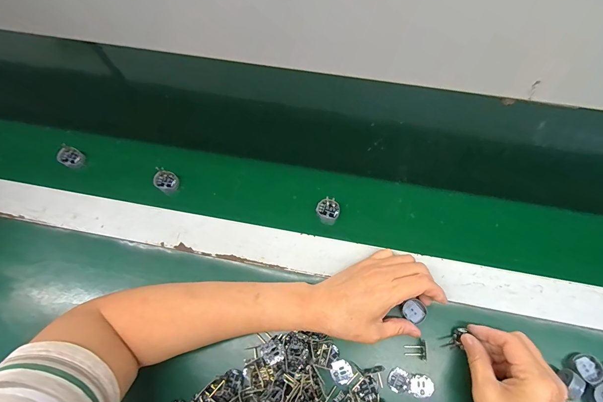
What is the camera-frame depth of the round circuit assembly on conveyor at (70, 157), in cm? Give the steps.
Edges: (58, 151), (84, 164)
Actual size parallel to the image plane ≈ 4.1 cm
Size in pixels = sqrt((84 - 58)^2 + (164 - 151)^2) = 29 px
Focal length ≈ 310 px
Distance from the camera = focal length * actual size / size in pixels = 310 * 4.1 / 29 = 43.8 cm
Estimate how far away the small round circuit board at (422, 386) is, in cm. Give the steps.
Edges: (409, 387), (434, 387)
Actual size parallel to the image plane ≈ 2.7 cm
Size in pixels = 434 - 409 = 25 px
Distance from the camera = focal length * actual size / size in pixels = 310 * 2.7 / 25 = 33.5 cm
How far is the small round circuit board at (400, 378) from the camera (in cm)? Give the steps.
Edges: (398, 366), (398, 393)
Actual size parallel to the image plane ≈ 2.9 cm
Size in pixels = 393 - 366 = 27 px
Distance from the camera = focal length * actual size / size in pixels = 310 * 2.9 / 27 = 33.3 cm
